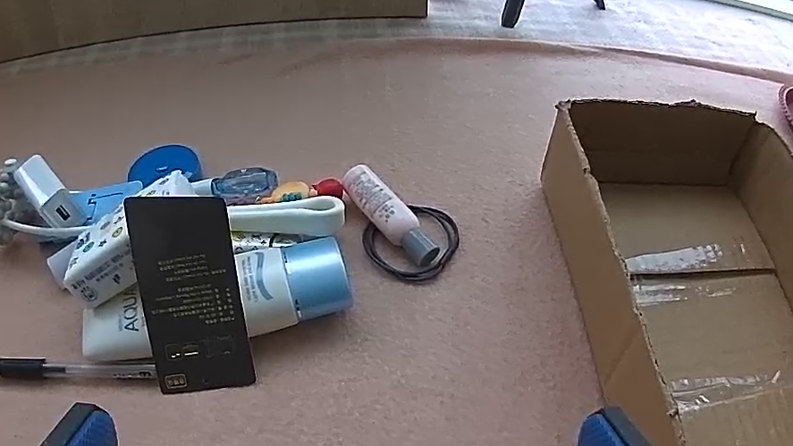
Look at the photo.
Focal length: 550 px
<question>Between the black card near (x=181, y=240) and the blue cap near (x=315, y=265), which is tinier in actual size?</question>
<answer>the blue cap</answer>
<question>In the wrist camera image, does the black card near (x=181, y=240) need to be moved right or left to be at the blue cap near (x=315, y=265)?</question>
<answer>right</answer>
